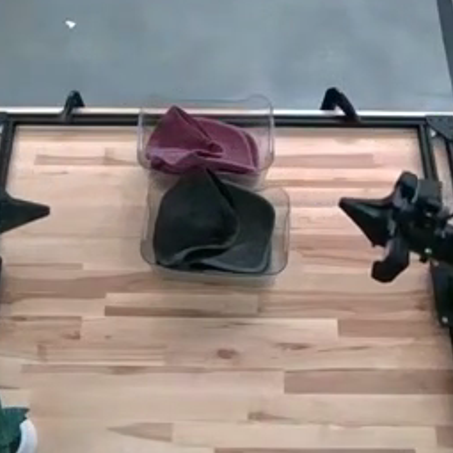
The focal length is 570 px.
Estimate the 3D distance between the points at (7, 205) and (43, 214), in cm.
5.4
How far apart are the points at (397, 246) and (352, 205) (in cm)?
9.9
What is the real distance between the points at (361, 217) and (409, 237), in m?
0.070
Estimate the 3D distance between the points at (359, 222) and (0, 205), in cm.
50.7
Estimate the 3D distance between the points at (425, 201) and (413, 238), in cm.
6.6
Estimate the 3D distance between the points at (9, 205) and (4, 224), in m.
0.028
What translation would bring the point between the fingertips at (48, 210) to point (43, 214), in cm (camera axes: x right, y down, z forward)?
-0.5, 0.5, -1.0
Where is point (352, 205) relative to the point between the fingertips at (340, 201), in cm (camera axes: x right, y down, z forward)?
1.5, 0.5, -1.2
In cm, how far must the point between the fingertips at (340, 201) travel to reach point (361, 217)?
3.8
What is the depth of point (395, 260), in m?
0.736
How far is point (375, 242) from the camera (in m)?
0.803
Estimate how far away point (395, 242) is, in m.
0.743
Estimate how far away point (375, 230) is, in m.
0.814
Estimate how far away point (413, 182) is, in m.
0.839
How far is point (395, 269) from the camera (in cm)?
74.6
